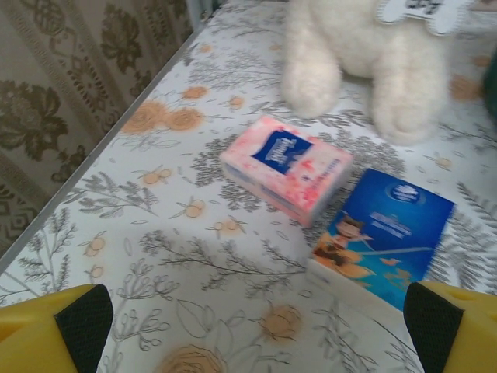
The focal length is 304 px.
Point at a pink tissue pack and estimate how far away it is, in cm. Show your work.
Position in the image: (286, 167)
Endpoints: (240, 135), (332, 193)
Span in the image = √((332 - 240)² + (193 - 135)²) = 109 px
Physical span ≈ 7.4 cm
Distance from the camera = focal length · physical span / span in the image = 304 · 7.4 / 109 = 20.6 cm
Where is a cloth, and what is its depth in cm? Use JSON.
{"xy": [249, 326], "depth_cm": 16.1}
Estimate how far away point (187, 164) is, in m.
0.237
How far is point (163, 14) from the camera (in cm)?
39.8
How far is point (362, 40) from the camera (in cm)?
20.8
